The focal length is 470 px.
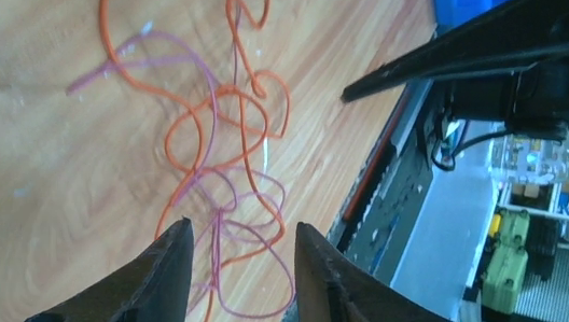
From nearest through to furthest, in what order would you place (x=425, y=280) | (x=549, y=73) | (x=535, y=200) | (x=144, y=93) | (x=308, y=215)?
(x=144, y=93) → (x=308, y=215) → (x=549, y=73) → (x=425, y=280) → (x=535, y=200)

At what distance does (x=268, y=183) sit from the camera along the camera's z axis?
0.278 metres

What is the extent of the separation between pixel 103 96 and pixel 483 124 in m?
0.637

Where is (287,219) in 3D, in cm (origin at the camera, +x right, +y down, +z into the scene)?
(0.1, 3.8, 30.1)

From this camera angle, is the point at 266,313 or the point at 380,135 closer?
the point at 266,313

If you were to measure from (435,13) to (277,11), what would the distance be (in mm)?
308

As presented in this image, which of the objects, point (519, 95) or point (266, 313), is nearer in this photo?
point (266, 313)

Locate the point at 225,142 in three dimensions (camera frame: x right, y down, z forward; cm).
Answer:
(-3.0, -0.9, 23.8)

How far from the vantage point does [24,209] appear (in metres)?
0.150

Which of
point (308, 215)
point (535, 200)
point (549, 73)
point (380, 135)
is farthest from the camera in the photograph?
point (535, 200)

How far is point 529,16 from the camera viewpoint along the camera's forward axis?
138 mm

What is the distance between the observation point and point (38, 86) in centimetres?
14.9

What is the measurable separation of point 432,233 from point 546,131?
0.606ft

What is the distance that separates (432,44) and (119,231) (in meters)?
0.137

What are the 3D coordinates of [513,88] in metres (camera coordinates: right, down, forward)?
(0.240, -0.076, 0.514)

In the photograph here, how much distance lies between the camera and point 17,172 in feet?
0.480

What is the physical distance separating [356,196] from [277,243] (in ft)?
0.396

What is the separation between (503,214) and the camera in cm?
433.0

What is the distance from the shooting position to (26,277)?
0.153 meters

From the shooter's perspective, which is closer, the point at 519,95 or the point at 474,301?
the point at 519,95

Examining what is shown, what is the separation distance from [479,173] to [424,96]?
0.383m

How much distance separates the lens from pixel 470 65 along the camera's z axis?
15.5 centimetres

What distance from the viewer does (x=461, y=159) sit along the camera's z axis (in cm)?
70.2
